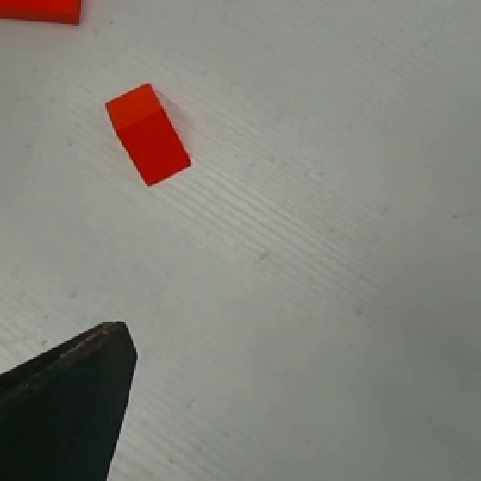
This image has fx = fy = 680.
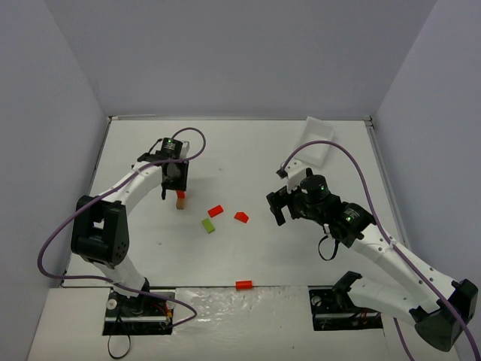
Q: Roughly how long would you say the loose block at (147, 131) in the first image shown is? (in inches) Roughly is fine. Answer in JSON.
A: {"result_in": 2}
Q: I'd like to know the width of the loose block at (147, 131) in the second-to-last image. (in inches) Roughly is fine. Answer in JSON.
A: {"result_in": 1}
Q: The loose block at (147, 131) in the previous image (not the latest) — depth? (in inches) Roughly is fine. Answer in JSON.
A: {"result_in": 13}
